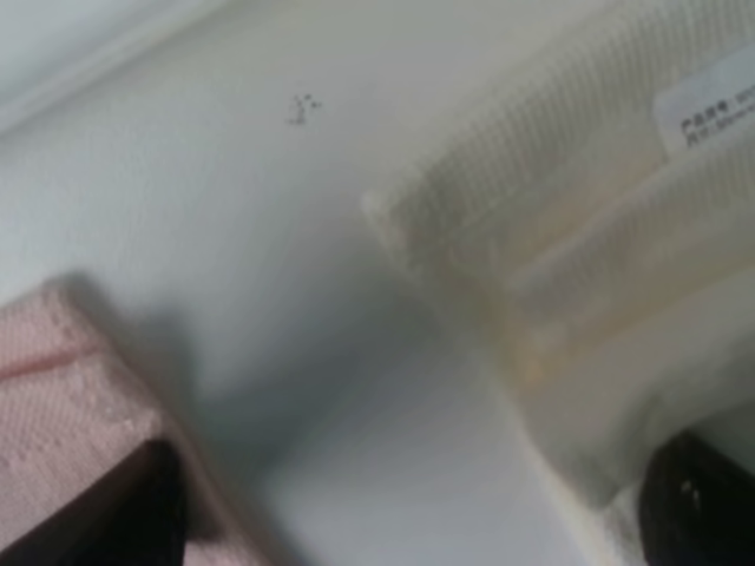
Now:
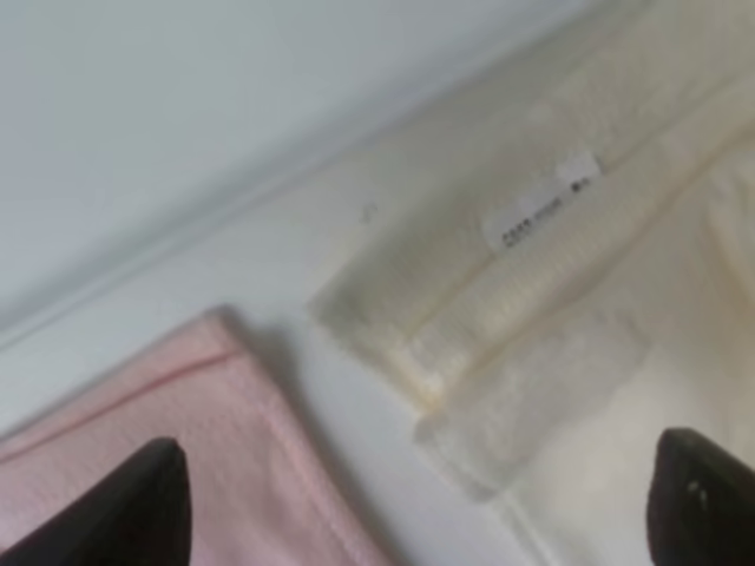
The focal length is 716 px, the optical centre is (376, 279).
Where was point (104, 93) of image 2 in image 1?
out of view
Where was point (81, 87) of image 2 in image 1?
out of view
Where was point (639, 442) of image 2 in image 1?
hidden
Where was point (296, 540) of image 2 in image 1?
out of view
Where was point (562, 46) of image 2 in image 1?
out of view
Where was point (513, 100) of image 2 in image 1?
out of view
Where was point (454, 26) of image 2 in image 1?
out of view
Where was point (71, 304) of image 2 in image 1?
out of view
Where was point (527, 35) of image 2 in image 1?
out of view
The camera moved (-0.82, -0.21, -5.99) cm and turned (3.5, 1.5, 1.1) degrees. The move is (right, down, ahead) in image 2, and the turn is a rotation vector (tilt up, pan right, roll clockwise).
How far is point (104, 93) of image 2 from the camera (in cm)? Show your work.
In image 1: out of view, so can't triangulate
Estimated depth ≈ 14.3 cm
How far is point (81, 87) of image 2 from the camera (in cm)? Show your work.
In image 1: out of view, so can't triangulate
Estimated depth ≈ 14.3 cm
